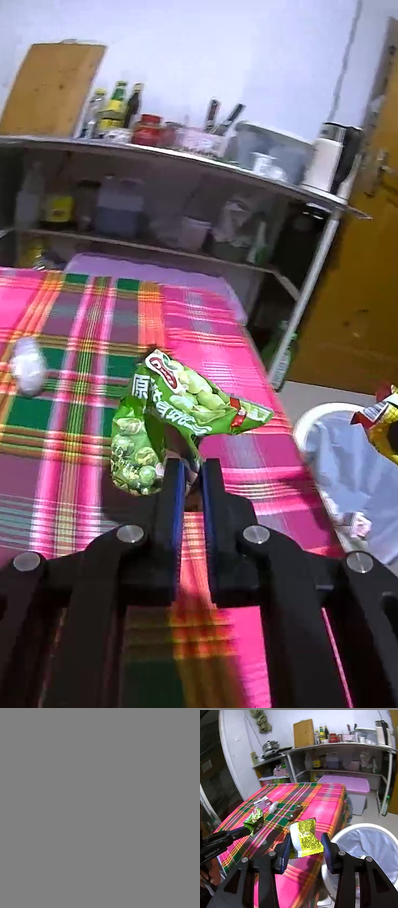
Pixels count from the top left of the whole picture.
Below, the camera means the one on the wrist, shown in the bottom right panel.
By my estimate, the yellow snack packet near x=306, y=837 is 0.106 meters from the camera.
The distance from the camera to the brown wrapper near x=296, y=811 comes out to 0.315 meters.
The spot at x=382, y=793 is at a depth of 0.777 meters.
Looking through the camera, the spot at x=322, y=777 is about 1.037 meters away.
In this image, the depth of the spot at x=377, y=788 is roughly 0.941 meters.
